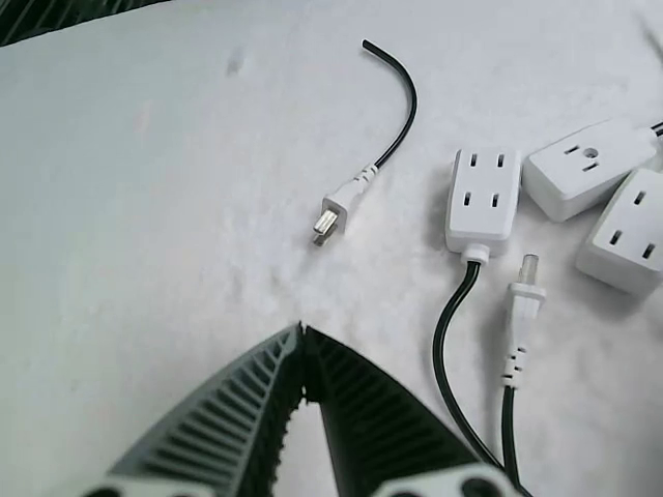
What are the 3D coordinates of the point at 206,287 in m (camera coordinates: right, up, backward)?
(-0.052, -0.020, -0.211)

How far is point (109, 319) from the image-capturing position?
21.5cm

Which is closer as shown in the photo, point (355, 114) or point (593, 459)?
point (593, 459)

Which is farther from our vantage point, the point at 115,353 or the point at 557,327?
the point at 115,353

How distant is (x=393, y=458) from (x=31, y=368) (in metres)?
0.194

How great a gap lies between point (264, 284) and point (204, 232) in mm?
44

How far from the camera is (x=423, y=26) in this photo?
25.8cm

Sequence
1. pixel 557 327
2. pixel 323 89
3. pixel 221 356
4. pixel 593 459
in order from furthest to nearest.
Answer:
pixel 323 89, pixel 221 356, pixel 557 327, pixel 593 459

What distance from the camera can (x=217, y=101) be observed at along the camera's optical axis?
27.0 centimetres

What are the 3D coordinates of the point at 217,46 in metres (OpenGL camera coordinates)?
(-0.065, 0.123, -0.295)

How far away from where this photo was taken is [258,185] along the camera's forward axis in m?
0.233

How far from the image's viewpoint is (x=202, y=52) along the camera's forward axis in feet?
0.970

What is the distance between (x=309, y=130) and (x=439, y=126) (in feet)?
0.214

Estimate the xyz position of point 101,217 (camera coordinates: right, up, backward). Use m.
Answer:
(-0.115, 0.013, -0.246)

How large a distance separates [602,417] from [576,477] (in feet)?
0.069

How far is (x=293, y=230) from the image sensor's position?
8.47 inches

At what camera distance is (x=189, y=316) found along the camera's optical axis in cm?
20.6

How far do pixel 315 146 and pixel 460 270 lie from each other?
0.318 ft

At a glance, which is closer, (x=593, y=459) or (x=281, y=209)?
(x=593, y=459)

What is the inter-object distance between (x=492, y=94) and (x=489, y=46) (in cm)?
3.3

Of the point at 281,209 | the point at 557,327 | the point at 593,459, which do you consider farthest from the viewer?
the point at 281,209

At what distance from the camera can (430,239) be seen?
7.74 inches

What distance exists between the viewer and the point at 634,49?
0.217 metres
